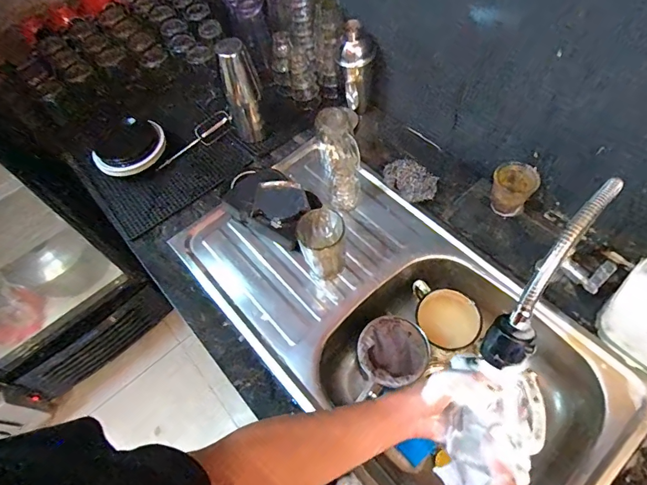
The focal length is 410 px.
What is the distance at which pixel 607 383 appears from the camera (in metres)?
0.59

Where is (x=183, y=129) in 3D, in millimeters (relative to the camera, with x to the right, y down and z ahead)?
(-356, -285, 1051)

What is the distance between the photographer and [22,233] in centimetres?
112.7

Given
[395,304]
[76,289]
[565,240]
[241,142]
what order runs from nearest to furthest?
[565,240], [395,304], [241,142], [76,289]

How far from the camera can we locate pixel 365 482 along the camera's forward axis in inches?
22.25

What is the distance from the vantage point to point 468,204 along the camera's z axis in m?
0.80

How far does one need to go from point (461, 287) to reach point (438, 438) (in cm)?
34.8

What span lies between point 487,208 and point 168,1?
2.998ft

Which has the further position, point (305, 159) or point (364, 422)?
point (305, 159)

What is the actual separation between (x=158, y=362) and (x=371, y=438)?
1.33 m

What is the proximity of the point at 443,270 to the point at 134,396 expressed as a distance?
1287mm

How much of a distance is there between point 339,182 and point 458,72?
0.30 meters

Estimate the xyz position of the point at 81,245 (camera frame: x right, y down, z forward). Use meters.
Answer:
(-0.746, 0.011, 1.279)

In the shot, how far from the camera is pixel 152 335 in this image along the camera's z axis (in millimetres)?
1576

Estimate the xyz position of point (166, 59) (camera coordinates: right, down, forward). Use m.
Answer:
(-0.369, -0.431, 0.973)

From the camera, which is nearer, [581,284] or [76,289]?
[581,284]

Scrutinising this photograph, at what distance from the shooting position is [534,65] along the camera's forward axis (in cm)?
66.5

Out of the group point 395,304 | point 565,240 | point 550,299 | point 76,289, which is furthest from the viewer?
point 76,289

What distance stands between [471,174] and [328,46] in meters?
0.41

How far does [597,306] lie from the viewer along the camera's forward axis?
63.7 cm

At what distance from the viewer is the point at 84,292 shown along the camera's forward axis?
1.35 metres

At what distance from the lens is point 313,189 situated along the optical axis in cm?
90.2
